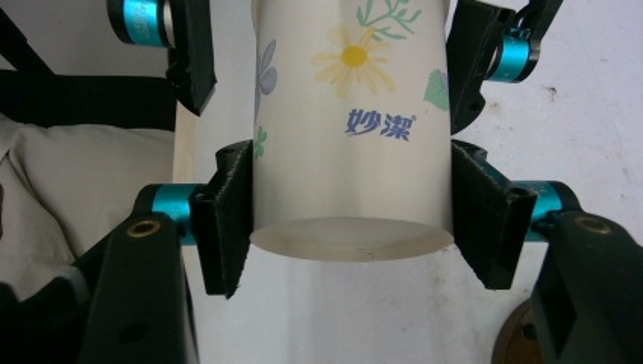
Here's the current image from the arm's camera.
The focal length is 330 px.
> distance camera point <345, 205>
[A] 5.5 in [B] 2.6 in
B
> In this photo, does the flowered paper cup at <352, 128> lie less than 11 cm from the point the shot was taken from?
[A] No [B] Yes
B
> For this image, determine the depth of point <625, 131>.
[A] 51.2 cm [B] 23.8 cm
B
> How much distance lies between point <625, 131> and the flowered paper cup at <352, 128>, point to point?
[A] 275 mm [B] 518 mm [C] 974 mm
A
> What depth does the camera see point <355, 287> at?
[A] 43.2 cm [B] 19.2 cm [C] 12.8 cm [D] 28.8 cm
B
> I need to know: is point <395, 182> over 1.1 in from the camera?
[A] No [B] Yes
B
